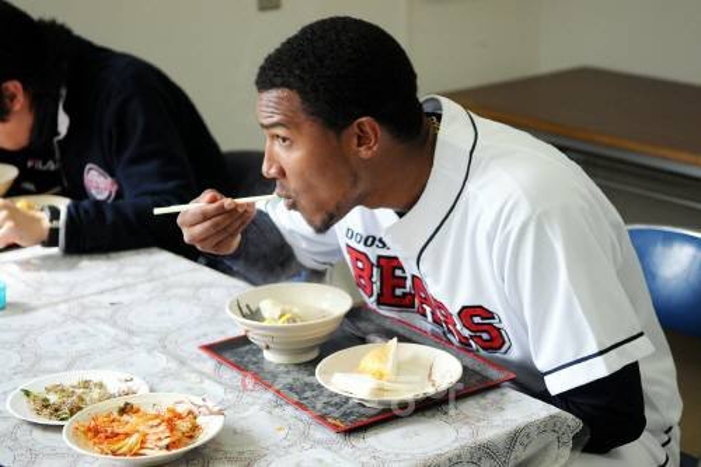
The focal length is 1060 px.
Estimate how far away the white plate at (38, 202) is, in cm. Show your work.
Opposite edges: (7, 199), (69, 199)
True size ≈ 12.8 cm
Size in the image = 69 - 7 = 62 px
Distance = focal length * true size / size in the image = 1060 * 12.8 / 62 = 218.8 cm
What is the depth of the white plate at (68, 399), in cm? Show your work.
Opposite edges: (15, 417), (138, 376)
True size ≈ 16.6 cm
Size in the image = sqrt((138 - 15)^2 + (417 - 376)^2) = 130 px
Distance = focal length * true size / size in the image = 1060 * 16.6 / 130 = 135.4 cm
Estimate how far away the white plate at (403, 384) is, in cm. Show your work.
Opposite edges: (316, 379), (462, 370)
True size ≈ 18.5 cm
Size in the image = sqrt((462 - 316)^2 + (379 - 370)^2) = 146 px
Distance = focal length * true size / size in the image = 1060 * 18.5 / 146 = 134.3 cm
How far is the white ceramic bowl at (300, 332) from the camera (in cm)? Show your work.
Opposite edges: (226, 308), (350, 308)
True size ≈ 16.8 cm
Size in the image = 350 - 226 = 124 px
Distance = focal length * true size / size in the image = 1060 * 16.8 / 124 = 143.6 cm
